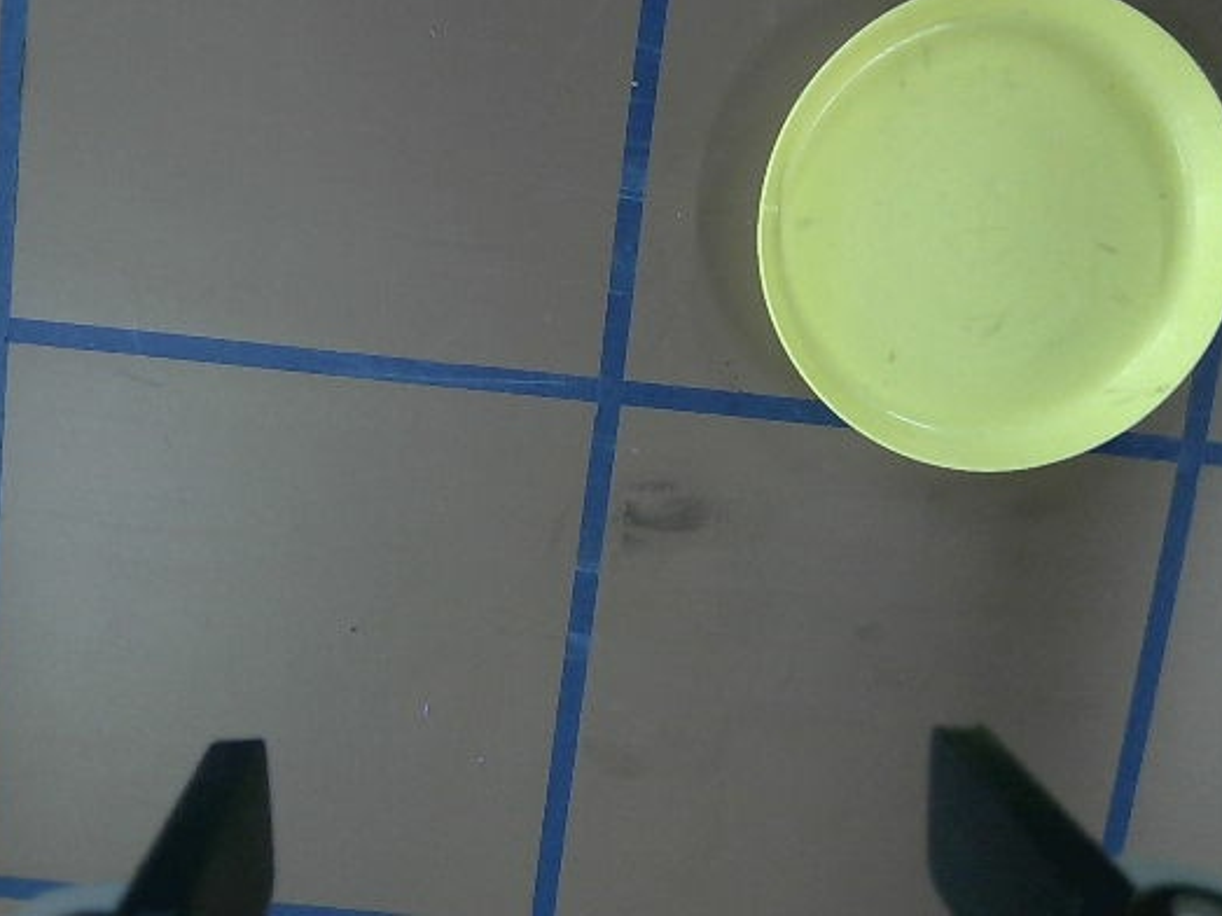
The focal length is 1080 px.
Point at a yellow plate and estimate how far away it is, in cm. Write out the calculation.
Position in the image: (1001, 204)
Edges: (825, 399), (1179, 46)
Apparent size = √((1179 - 825)² + (399 - 46)²) = 500 px
True size ≈ 18.4 cm
Distance from the camera = focal length × true size / apparent size = 1080 × 18.4 / 500 = 39.7 cm
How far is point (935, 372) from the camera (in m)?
0.426
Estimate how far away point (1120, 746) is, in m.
0.452
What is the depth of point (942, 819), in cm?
14.1
